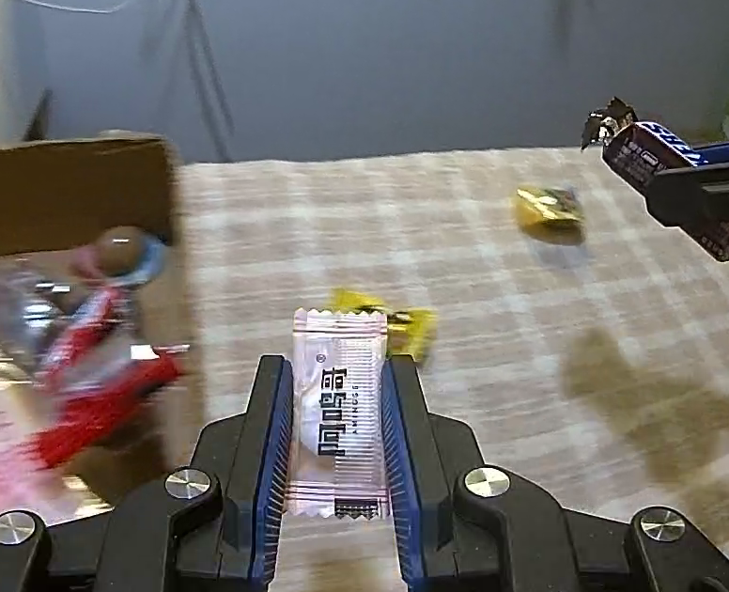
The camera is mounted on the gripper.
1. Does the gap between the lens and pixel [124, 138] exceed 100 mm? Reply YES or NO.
YES
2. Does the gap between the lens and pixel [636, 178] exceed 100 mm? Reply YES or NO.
YES
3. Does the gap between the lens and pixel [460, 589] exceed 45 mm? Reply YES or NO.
YES
